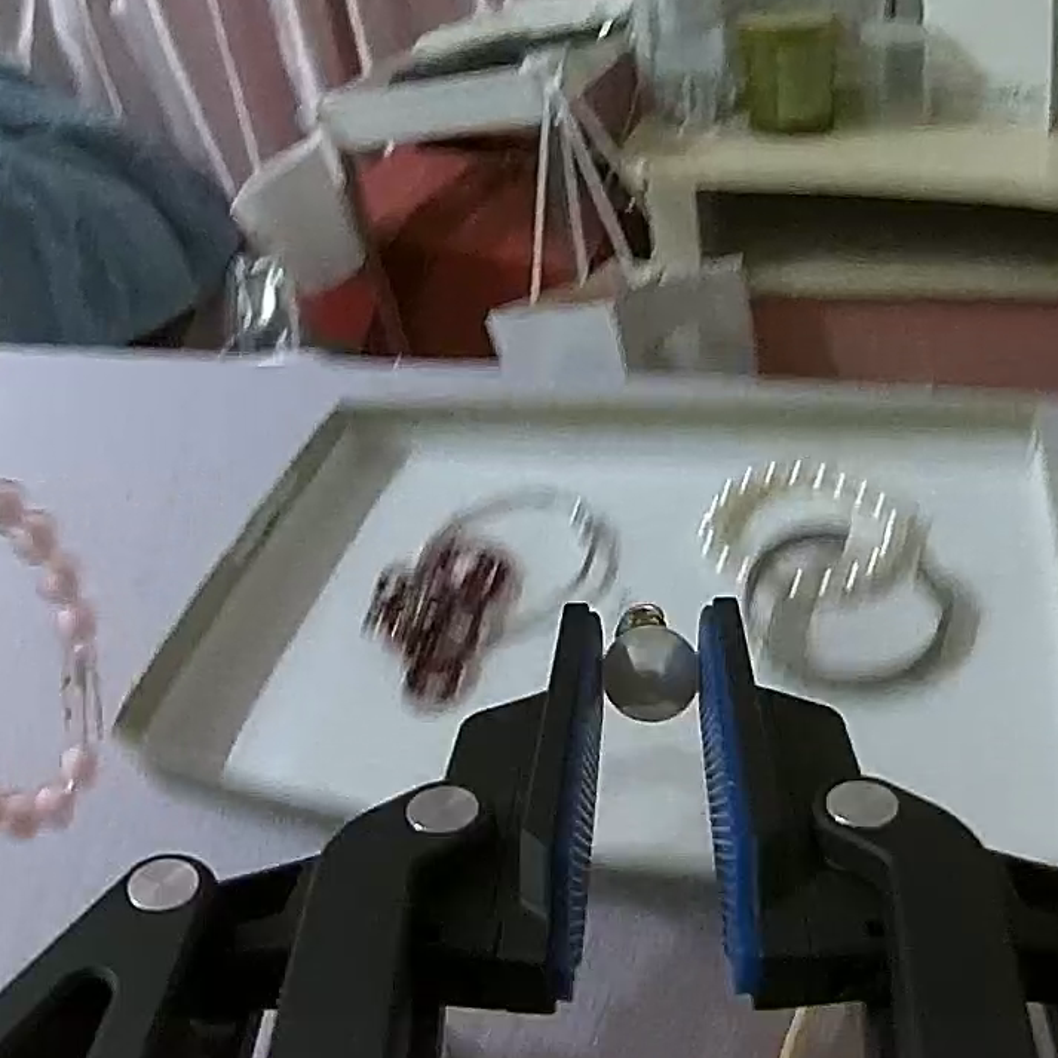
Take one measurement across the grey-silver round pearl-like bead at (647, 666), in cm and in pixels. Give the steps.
Real span ≈ 1.4 cm
Opposite edges: (627, 627), (673, 718)
Apparent span = √((673 - 627)² + (718 - 627)²) = 102 px
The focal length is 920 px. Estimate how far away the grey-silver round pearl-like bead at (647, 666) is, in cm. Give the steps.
Distance from the camera = focal length · real span / apparent span = 920 · 1.4 / 102 = 12.6 cm
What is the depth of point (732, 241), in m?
0.722
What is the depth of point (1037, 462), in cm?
32.1
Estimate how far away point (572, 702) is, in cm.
9.5
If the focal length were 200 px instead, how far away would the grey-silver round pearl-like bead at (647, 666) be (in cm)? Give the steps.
Distance from the camera = focal length · real span / apparent span = 200 · 1.4 / 102 = 2.7 cm
